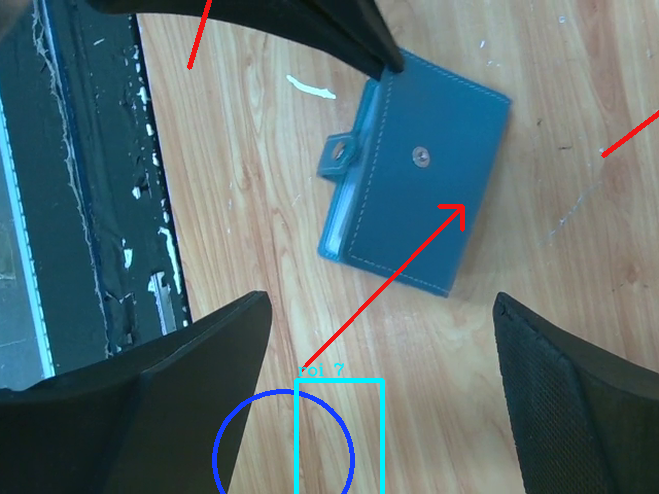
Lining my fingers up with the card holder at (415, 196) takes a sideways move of 1.5 cm right.
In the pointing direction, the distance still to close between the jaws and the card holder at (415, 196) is 5.6 cm.
